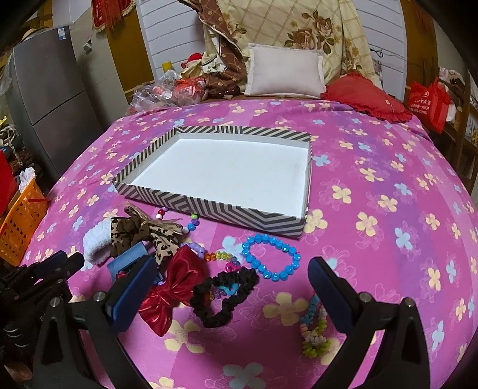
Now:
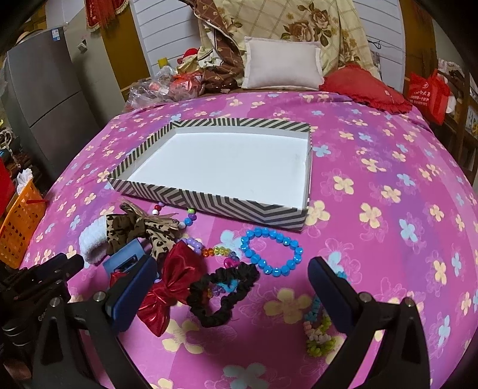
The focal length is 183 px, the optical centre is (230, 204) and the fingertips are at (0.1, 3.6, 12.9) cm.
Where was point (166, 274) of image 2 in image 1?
[170, 277]
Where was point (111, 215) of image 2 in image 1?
[115, 218]
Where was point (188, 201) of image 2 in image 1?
[191, 207]
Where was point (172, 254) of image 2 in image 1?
[177, 258]
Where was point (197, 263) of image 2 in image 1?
[199, 266]
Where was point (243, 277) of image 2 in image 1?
[243, 281]
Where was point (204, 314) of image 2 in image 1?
[206, 316]
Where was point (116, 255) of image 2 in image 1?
[120, 257]
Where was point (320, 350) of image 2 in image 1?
[316, 351]
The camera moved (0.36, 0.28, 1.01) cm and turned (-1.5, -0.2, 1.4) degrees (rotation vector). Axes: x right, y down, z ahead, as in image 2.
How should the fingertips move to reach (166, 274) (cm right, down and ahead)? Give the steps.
Match in image 1: (170, 277)
Lens distortion: small
Corrected for the turn = (170, 277) rotated by (1.5, 0.2, -1.4) degrees = (173, 273)
Shift in x = 173 - 166 = 7 px, too small to triangulate
Depth by eye ≈ 16.5 cm
Right of the camera ≈ -6.4 cm
Down from the camera ≈ 7.0 cm
From the fingertips = (right, down, depth) - fingertips = (-6.4, 7.0, 16.5) - (0.1, 3.6, 12.9) = (-6.5, 3.4, 3.6) cm
Would the fingertips close on that exact spot? no
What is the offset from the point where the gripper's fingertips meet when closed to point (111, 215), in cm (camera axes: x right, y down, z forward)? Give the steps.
Match in image 1: (115, 218)
Lens distortion: too large to triangulate
Depth by eye ≈ 22.6 cm
Right of the camera ≈ -17.4 cm
Down from the camera ≈ 1.6 cm
From the fingertips = (right, down, depth) - fingertips = (-17.4, 1.6, 22.6) - (0.1, 3.6, 12.9) = (-17.5, -2.0, 9.7) cm
Would the fingertips close on that exact spot? no
